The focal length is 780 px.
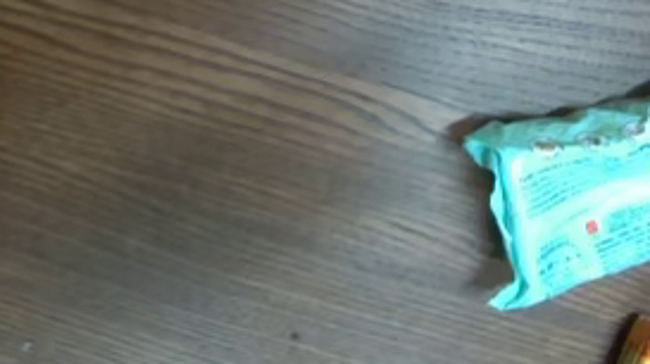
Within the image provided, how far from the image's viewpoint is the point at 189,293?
34.4 cm

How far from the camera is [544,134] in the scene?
30.7 centimetres

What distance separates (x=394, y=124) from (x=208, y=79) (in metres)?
0.08

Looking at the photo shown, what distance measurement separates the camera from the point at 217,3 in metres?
0.32

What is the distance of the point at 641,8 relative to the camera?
325mm

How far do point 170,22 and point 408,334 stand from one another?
0.17 m

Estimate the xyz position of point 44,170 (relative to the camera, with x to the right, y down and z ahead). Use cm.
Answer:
(-12.1, -0.5, 33.2)

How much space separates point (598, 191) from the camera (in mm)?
312

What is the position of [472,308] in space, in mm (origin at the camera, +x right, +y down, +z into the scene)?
(65, 55, 348)

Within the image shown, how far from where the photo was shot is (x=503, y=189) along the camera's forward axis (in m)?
0.30

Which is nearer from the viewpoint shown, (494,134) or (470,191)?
(494,134)

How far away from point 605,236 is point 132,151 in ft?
0.66

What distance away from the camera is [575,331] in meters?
0.35

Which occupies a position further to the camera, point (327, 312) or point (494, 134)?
point (327, 312)

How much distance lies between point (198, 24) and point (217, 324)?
131 mm

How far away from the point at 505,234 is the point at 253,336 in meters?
0.12

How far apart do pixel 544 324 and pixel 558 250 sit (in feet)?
0.17

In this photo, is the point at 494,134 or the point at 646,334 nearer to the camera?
the point at 494,134

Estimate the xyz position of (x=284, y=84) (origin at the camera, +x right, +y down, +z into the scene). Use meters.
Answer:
(-0.017, -0.042, 0.328)

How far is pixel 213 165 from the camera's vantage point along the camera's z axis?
1.094 ft

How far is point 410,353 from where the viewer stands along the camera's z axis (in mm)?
351
